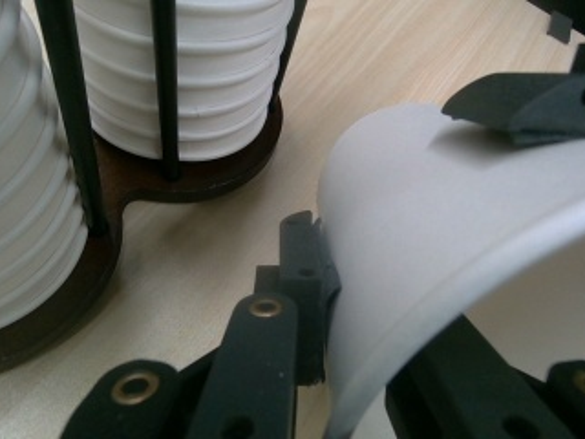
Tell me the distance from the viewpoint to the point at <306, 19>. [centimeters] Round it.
Roughly 27 cm.

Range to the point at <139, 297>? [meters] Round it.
Approximately 0.15 m.

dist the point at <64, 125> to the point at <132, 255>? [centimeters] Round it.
Looks like 7 cm.

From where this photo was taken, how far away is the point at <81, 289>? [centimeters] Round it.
14 cm from the camera.

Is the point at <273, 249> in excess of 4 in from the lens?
yes

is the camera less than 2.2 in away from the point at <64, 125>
no

